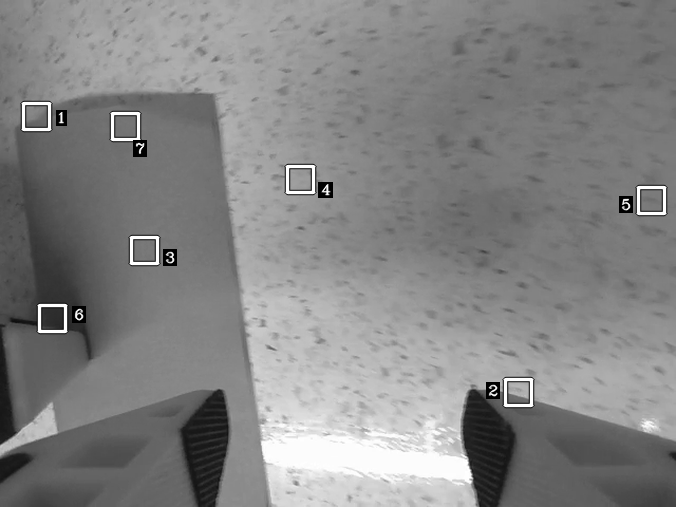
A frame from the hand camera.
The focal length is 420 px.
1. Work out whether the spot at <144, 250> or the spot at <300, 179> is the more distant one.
The spot at <144, 250>.
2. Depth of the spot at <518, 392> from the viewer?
13.4 cm.
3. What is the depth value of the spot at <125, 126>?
17.5 cm.
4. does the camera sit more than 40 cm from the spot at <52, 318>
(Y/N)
N.
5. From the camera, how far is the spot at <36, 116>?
19.1 cm.
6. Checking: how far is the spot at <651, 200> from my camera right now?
11.9 cm.
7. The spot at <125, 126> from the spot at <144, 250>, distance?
5.4 cm.
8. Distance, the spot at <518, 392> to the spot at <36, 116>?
23.5 cm.
